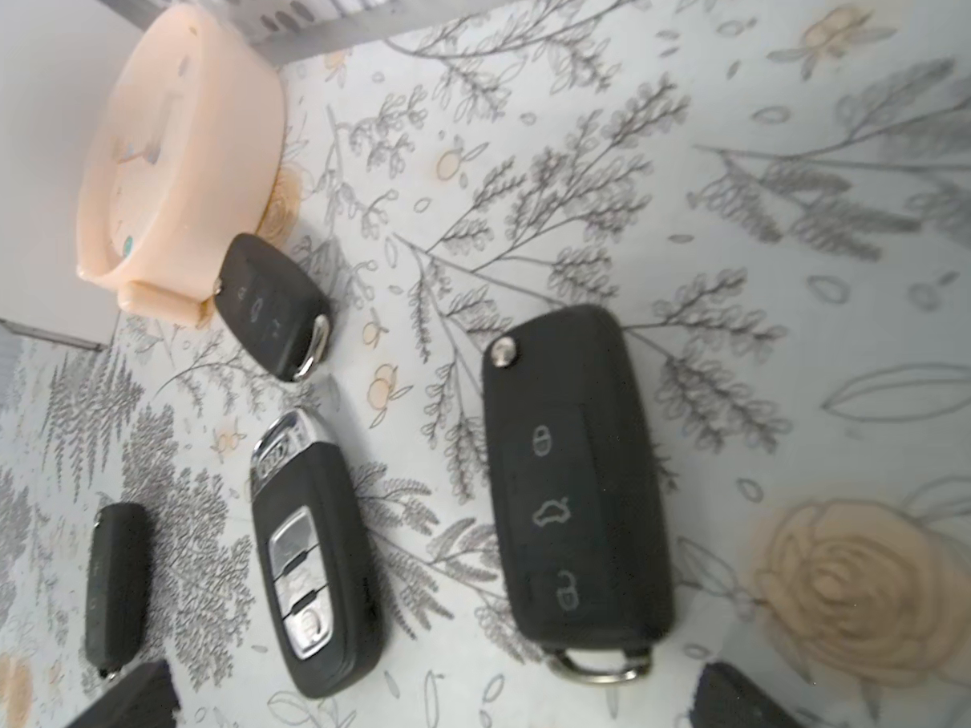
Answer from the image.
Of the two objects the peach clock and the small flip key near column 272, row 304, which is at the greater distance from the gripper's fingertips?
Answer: The peach clock.
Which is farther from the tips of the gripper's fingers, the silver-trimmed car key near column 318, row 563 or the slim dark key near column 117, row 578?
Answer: The slim dark key.
